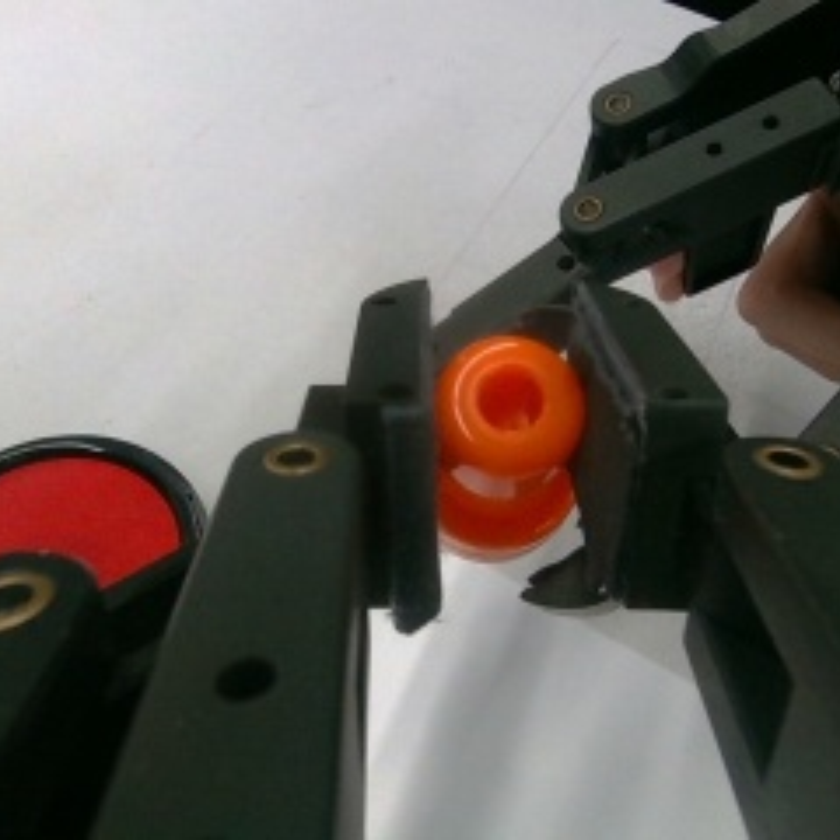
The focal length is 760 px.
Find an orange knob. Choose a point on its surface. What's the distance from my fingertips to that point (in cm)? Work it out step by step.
Where the fingertips would meet: at (481, 387), depth ≈ 10.8 cm
Orange knob: at (512, 411), depth ≈ 10.6 cm
Forward = object depth − fingertip depth = 10.6 − 10.8 = -0.2 cm
Right of the fingertips ≈ 0.4 cm
Down from the fingertips ≈ 0.3 cm
Total distance = √(forward² + right² + down²) = √((-0.2)² + 0.4² + 0.3²) = 0.5 cm
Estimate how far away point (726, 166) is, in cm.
13.2
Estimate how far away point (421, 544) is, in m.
0.086
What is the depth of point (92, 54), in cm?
29.7
